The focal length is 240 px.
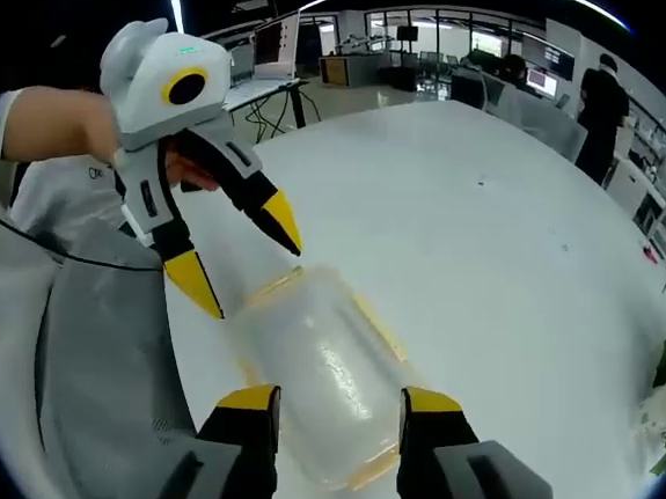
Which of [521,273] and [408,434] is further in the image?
[521,273]

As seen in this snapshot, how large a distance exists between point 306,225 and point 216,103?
0.823 feet

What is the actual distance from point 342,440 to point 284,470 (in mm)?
66

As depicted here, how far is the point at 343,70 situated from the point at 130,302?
5052 mm

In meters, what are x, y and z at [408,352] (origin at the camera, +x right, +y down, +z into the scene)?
(0.078, 0.106, 0.228)

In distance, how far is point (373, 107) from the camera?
3.15 m

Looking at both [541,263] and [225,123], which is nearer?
[225,123]

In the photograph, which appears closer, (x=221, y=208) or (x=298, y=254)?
(x=298, y=254)

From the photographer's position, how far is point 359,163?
48.0cm

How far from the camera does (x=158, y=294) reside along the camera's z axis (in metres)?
0.33

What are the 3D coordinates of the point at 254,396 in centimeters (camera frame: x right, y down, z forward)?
(-3.4, 6.2, 8.7)

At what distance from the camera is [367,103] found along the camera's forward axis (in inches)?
129.23

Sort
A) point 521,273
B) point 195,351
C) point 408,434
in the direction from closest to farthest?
point 408,434, point 195,351, point 521,273

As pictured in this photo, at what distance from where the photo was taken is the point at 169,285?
32.3 cm

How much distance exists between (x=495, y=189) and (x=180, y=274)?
1.679ft

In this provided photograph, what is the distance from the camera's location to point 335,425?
18.6 centimetres

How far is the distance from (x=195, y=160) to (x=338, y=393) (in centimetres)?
24.6

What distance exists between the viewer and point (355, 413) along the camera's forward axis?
19.3 centimetres

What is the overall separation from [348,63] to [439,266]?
491.8 cm

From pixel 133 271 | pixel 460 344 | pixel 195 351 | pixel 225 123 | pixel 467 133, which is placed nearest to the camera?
pixel 225 123

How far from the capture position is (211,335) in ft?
0.86

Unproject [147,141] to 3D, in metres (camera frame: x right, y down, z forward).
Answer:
(-0.119, -0.073, 0.113)

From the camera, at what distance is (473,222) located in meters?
0.34
